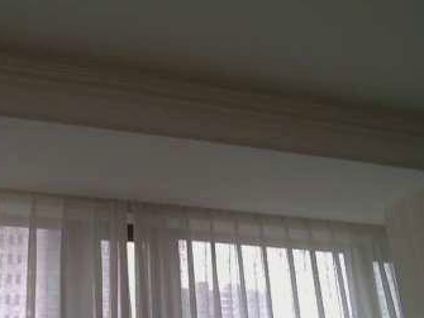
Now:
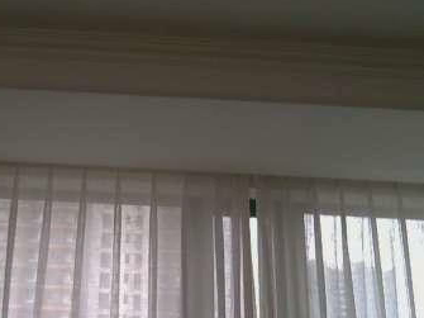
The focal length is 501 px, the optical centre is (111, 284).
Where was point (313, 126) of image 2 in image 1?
[181, 157]
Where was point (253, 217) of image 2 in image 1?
[131, 241]
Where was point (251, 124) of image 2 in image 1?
[125, 152]
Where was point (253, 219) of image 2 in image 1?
[131, 244]
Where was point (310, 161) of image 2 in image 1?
[181, 190]
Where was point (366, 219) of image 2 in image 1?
[232, 246]
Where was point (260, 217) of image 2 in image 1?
[137, 241]
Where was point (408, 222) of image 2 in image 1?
[268, 249]
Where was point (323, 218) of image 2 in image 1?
[195, 244]
